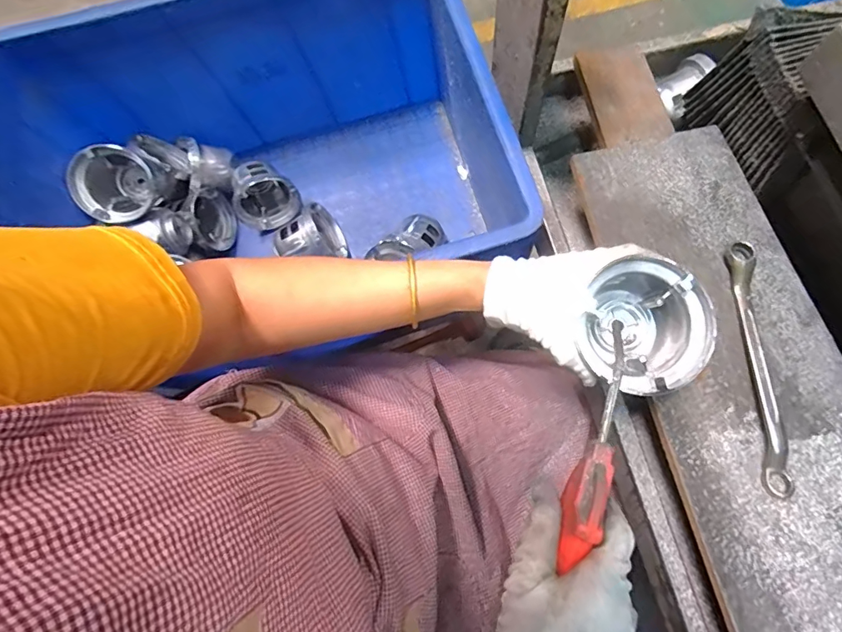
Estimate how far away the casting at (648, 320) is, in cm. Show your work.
Opposite edges: (647, 254), (647, 396)
True size parallel to the image plane: about 10.7 cm
Size in pixels = 396 - 254 = 142 px
Focal length: about 460 px
Distance = focal length * true size / size in pixels = 460 * 10.7 / 142 = 34.7 cm
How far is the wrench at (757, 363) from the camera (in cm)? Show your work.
Opposite edges: (737, 242), (780, 498)
True size parallel to the image plane: about 22.8 cm
Size in pixels = sqrt((780 - 737)^2 + (498 - 242)^2) = 260 px
Distance = focal length * true size / size in pixels = 460 * 22.8 / 260 = 40.3 cm
